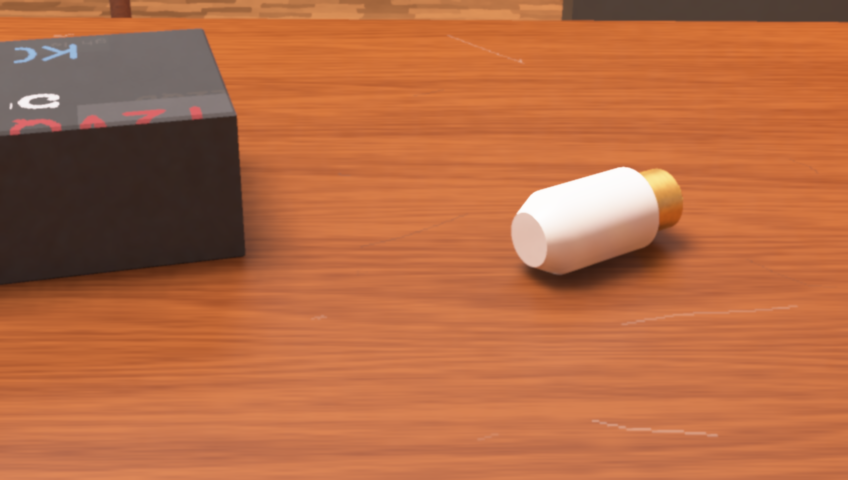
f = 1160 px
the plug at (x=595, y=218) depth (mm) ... 291
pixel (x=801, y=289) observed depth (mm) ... 296
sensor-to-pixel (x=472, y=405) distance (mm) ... 249
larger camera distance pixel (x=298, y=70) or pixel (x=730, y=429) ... pixel (x=298, y=70)
